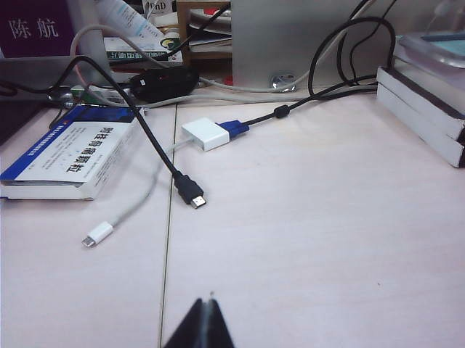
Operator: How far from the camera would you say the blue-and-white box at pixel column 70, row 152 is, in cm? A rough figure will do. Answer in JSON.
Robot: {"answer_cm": 38}
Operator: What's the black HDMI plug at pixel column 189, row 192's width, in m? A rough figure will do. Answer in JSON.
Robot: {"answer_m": 0.02}
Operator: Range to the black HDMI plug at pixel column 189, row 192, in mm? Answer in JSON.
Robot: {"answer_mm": 331}
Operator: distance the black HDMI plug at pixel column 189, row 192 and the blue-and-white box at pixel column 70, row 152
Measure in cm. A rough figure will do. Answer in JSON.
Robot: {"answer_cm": 16}
